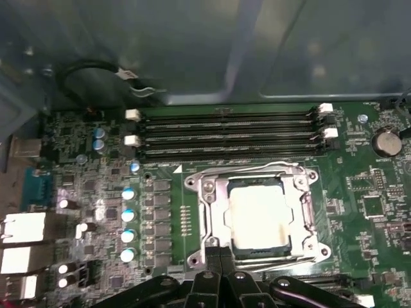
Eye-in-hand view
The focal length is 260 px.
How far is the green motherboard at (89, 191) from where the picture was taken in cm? Approximately 18.6 cm
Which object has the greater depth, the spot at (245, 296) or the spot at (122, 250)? The spot at (122, 250)
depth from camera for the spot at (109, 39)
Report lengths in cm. Approximately 13.6 cm
